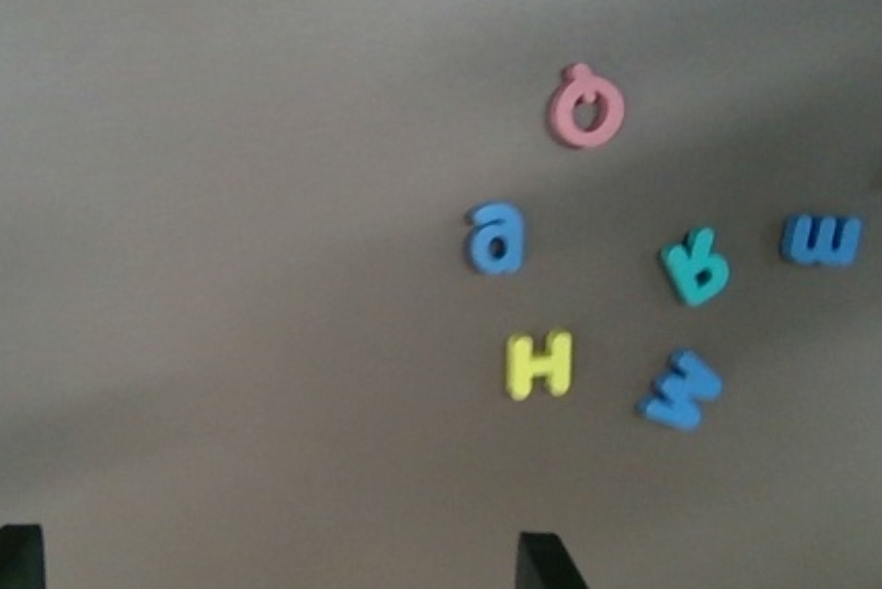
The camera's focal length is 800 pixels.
1. What's the minimum gripper opening that fits around the blue letter at column 494, row 249 (cm)? Number only.
2.7
2. Work out how far the blue letter at column 494, row 249 is from the camera's viewpoint. Give it in cm. Number only.
38.4
